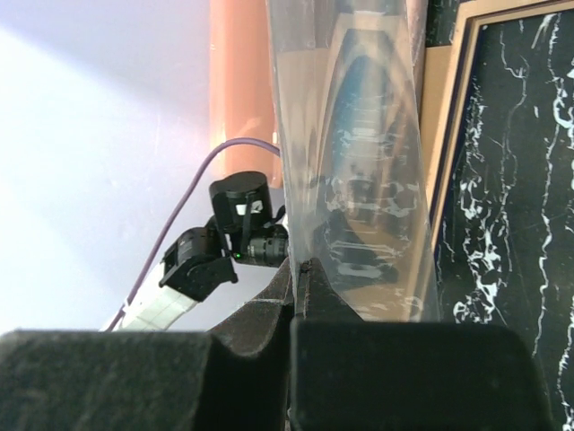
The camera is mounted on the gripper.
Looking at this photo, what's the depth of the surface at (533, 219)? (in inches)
The surface at (533, 219) sits about 12.6 in away.
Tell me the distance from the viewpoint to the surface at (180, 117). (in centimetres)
Around 85.7 cm.
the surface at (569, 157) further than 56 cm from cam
no
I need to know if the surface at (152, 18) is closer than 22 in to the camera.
no
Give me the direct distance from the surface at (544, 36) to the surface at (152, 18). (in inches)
Somewhere around 29.4 in.
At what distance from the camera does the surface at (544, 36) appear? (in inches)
The camera is 12.1 in from the surface at (544, 36).
